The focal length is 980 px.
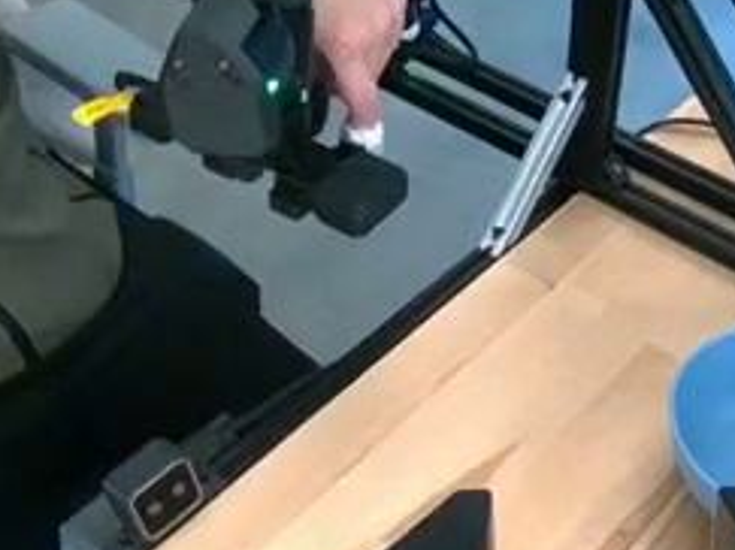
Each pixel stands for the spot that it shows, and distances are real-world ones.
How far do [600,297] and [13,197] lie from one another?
0.533 metres

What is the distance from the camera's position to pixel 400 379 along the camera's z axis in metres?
0.697

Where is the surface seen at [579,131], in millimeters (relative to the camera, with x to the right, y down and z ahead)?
(171, -115, 782)

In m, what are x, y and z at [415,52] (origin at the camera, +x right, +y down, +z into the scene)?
(0.050, -0.209, 0.952)

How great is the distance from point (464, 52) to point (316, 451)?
0.447 m

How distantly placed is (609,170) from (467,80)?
184mm

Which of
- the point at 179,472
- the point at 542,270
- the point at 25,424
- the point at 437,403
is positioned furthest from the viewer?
the point at 25,424

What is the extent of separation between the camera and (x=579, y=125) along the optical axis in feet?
2.560

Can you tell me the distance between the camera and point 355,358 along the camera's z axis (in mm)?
713

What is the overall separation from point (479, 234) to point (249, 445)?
0.267m

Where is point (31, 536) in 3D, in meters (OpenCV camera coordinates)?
(-0.325, 0.259, 1.005)

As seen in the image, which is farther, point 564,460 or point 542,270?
point 542,270

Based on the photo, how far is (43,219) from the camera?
975 millimetres

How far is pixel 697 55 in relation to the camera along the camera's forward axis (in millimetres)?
664

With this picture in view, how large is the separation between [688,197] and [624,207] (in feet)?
0.178

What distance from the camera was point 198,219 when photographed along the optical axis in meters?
2.193

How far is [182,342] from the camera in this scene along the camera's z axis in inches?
41.61

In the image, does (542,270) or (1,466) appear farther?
(1,466)

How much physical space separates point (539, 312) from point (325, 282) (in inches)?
51.31

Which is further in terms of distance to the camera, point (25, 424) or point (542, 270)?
point (25, 424)

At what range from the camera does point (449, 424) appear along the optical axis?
664mm

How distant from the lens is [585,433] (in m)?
0.646

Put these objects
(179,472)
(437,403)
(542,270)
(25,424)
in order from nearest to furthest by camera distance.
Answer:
(179,472) → (437,403) → (542,270) → (25,424)
